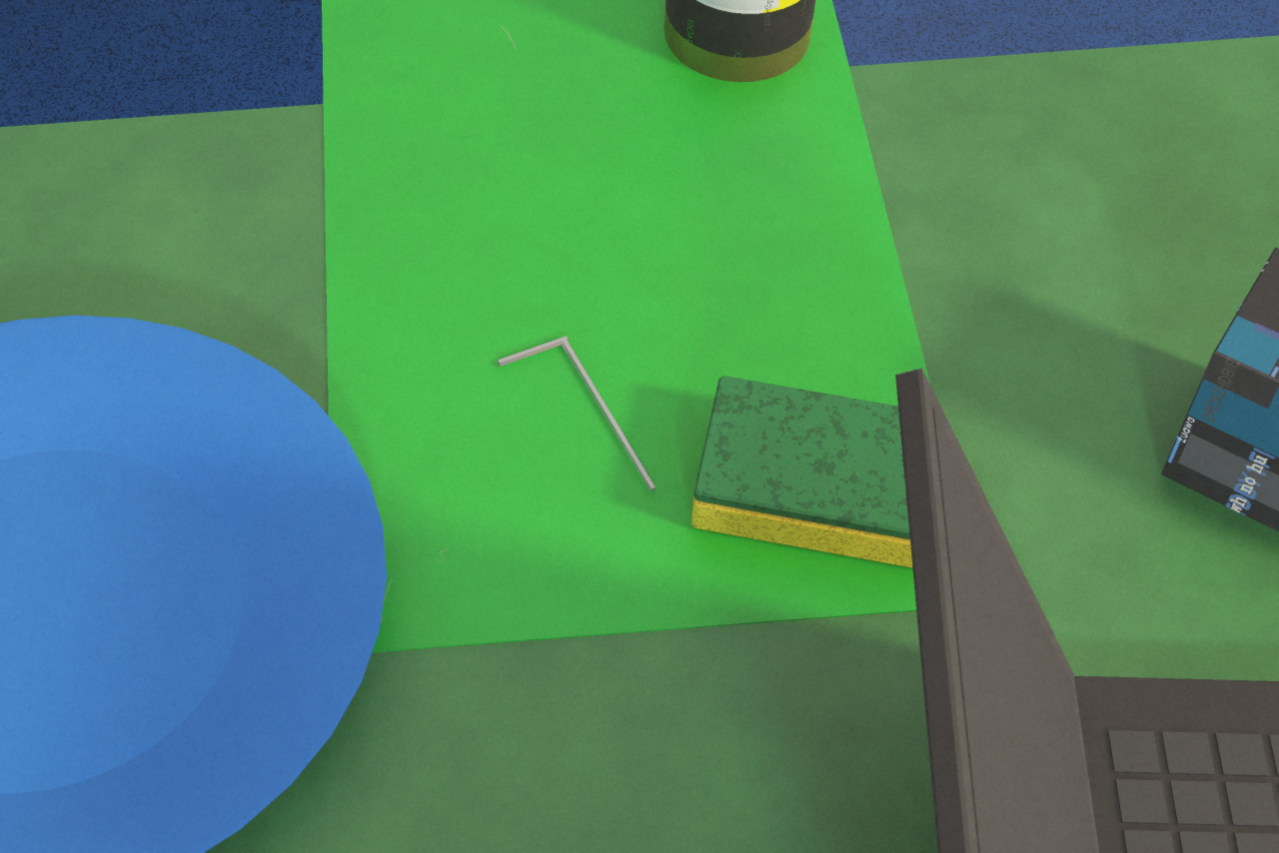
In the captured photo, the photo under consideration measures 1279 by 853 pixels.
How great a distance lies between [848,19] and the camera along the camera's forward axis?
6.206 feet

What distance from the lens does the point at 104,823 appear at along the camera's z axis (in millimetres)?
643

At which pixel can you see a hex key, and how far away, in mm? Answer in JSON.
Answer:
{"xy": [595, 395], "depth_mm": 770}

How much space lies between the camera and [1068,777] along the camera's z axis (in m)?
0.622

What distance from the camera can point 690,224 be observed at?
83.2 centimetres

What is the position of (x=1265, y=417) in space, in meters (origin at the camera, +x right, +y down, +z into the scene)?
(0.230, -0.003, 0.706)

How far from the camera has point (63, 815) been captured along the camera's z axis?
0.647m

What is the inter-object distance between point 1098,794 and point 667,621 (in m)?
0.165

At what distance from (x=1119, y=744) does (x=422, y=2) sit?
0.479m

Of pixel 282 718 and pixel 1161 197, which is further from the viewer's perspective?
pixel 1161 197

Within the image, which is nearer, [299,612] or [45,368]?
[299,612]

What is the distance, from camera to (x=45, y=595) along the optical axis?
704 millimetres

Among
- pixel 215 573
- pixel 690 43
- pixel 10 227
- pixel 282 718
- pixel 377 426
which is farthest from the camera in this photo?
pixel 690 43

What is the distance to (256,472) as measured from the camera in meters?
0.732

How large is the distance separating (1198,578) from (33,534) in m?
0.440

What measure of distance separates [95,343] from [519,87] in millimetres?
235

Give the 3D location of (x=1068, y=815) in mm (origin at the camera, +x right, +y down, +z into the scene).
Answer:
(135, 122, 604)

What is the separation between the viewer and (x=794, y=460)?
72.6cm
